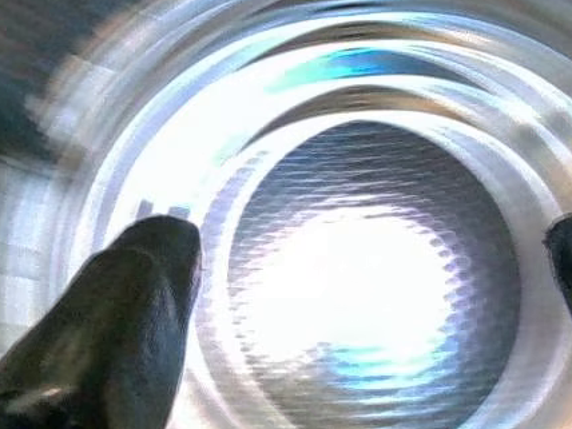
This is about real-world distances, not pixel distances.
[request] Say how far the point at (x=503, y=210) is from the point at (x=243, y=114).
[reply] 10.2 in
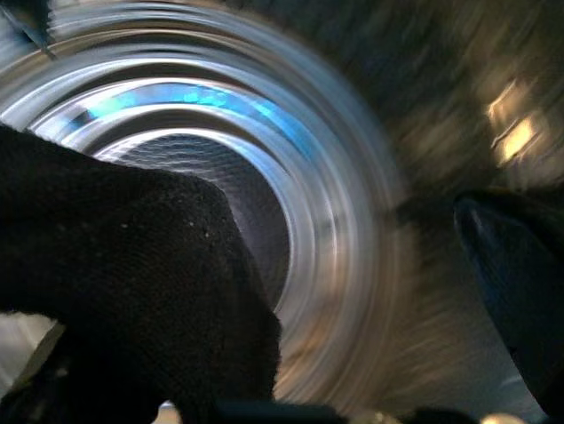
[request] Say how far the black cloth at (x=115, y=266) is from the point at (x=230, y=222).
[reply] 3.1 in
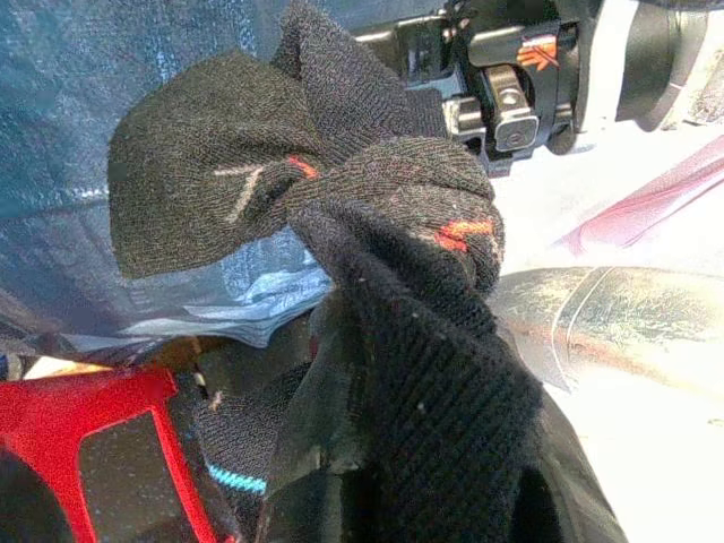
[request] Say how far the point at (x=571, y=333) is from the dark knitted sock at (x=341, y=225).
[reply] 12.1 in
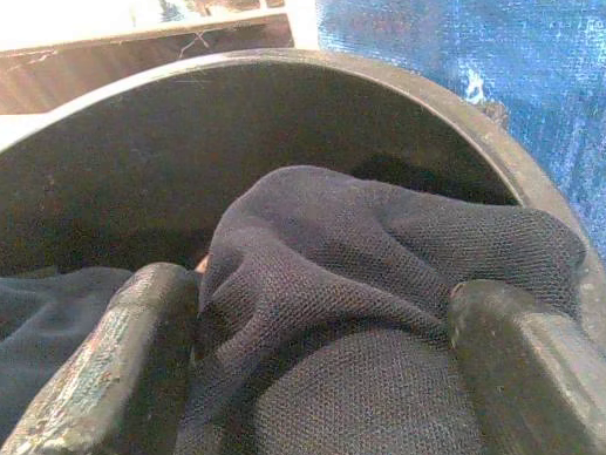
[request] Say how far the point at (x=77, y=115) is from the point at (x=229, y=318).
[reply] 7.6 in
